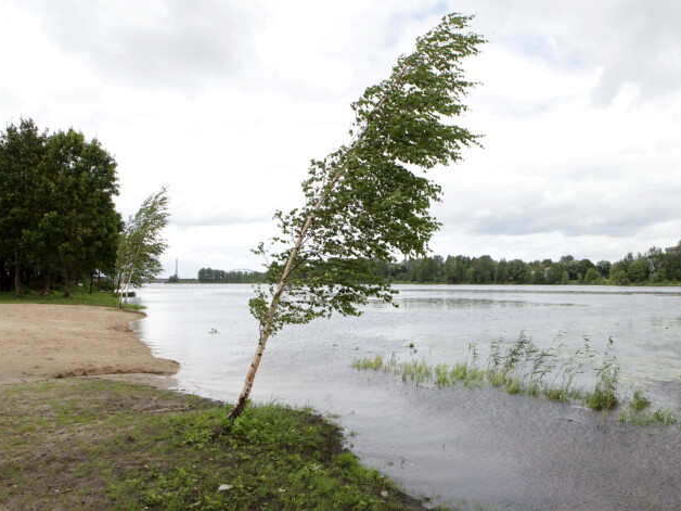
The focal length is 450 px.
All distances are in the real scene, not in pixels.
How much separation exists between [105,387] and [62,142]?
4968cm

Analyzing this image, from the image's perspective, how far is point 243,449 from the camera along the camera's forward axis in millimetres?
9290

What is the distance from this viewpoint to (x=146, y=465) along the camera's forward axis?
7983mm

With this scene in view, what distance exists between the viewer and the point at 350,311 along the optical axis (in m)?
10.0

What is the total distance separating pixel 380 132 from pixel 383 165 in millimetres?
958

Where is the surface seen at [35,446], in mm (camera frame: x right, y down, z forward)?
(-5870, 3669, 8509)

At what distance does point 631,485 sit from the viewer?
10.3m

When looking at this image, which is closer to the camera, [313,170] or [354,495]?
[354,495]

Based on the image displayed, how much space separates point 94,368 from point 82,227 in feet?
131

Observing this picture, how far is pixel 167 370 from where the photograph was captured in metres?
20.2

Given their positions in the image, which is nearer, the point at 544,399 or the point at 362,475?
the point at 362,475

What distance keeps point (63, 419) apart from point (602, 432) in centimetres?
1508

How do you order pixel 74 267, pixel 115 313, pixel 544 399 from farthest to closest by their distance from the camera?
pixel 74 267 → pixel 115 313 → pixel 544 399

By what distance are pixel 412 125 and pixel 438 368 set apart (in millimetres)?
15082

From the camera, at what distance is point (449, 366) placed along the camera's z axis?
23086 mm

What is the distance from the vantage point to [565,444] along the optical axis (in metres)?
12.8

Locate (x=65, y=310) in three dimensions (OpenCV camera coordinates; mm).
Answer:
(-25554, 5132, 41167)

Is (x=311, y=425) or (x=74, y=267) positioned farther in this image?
(x=74, y=267)

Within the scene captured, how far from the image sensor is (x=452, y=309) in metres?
64.8

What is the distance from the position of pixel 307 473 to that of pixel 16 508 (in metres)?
4.63

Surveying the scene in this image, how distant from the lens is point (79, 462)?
793 cm

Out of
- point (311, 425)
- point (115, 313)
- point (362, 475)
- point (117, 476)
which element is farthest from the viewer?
point (115, 313)

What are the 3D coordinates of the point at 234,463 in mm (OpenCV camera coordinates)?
(-2032, 4003, 8555)
